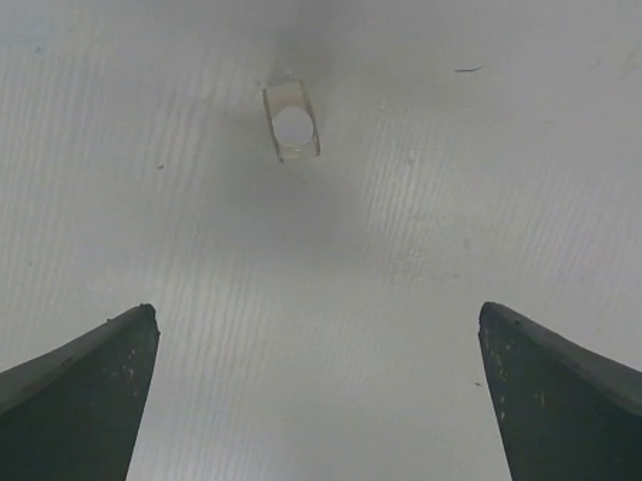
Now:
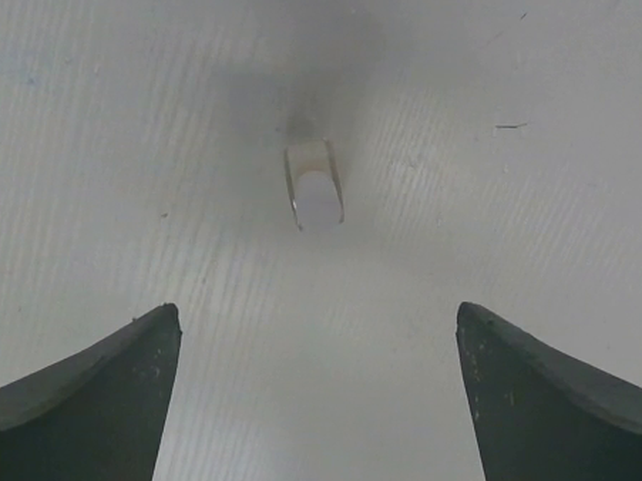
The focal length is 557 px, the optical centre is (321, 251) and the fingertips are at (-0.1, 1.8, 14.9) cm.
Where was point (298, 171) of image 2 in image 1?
[277, 109]
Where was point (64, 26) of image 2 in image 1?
out of view
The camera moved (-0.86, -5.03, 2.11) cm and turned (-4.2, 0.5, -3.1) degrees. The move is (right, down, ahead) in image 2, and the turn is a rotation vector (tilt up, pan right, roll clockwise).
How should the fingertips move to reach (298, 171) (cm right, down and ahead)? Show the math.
Same point in image 1: (277, 109)
Lens distortion: small
Corrected for the turn = (277, 109) rotated by (4.2, -0.5, 3.1) degrees = (280, 62)
Disparity in y = 62 − 171 = -109 px
Pixels from centre = 62 − 251 = -189 px
Depth = (focal length × move down − pixels from centre × move ahead) ÷ disparity = (557 × (-5.03) − (-189) × 2.11) ÷ (-109) = (-2801.71 − (-398.79)) ÷ (-109) = -2402.92 ÷ (-109) = 22.0 cm
Right of the camera = (x − centre x) × depth ÷ focal length = (298 − 321) × 22.0 ÷ 557 = -0.9 cm
Down from the camera = (y − centre y) × depth ÷ focal length = (171 − 251) × 22.0 ÷ 557 = -3.2 cm
Offset = (right, down, depth) − fingertips = (-0.9, -3.2, 22.0) − (-0.1, 1.8, 14.9) = (-0.8, -5.0, 7.1) cm
Would closing now pinch that exact spot? no
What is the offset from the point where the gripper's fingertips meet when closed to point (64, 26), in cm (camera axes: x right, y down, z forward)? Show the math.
Same point in image 1: out of view, so can't triangulate
Depth ≈ 22.4 cm
Right of the camera ≈ -10.5 cm
Down from the camera ≈ -9.2 cm
Offset = (right, down, depth) − fingertips = (-10.5, -9.2, 22.4) − (-0.1, 1.8, 14.9) = (-10.4, -11.0, 7.5) cm
Would closing now pinch that exact spot? no
